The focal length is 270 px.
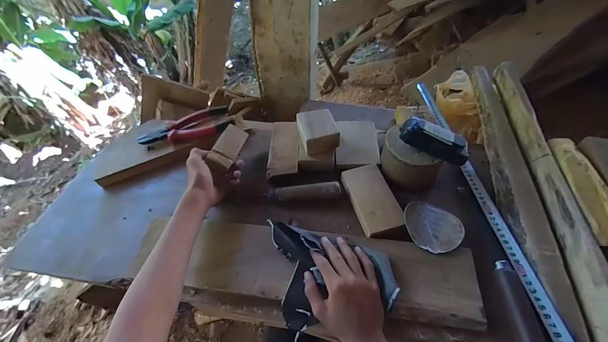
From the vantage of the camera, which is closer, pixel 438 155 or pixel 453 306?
pixel 453 306

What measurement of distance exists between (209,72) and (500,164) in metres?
0.827

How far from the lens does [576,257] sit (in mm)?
361

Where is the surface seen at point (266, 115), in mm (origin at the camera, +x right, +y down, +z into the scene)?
(-127, -186, 893)

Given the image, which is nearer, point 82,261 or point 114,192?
point 82,261

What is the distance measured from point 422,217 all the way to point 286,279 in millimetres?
235

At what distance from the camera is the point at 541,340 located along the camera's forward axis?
310 millimetres

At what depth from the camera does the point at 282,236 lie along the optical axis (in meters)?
0.390

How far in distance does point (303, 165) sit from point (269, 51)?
1.259 ft

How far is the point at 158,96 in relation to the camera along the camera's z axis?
642mm

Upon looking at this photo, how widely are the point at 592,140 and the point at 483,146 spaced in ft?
0.528

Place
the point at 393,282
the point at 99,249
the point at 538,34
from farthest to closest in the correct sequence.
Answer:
the point at 538,34 > the point at 99,249 > the point at 393,282

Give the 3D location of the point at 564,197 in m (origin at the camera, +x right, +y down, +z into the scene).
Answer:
(0.399, 0.040, 0.408)

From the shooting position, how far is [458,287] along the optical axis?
361 mm

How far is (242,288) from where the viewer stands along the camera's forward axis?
37.2 centimetres

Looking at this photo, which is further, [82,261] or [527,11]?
[527,11]

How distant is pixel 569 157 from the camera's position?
45.3 cm

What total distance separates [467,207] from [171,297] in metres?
0.456

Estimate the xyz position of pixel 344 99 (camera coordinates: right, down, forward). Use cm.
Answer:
(34.1, -60.1, 223.1)

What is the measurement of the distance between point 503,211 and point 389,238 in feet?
0.656

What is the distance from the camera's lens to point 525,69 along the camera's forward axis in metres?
1.505

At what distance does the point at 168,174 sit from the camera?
52.0cm

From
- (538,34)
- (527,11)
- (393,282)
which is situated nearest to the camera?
(393,282)
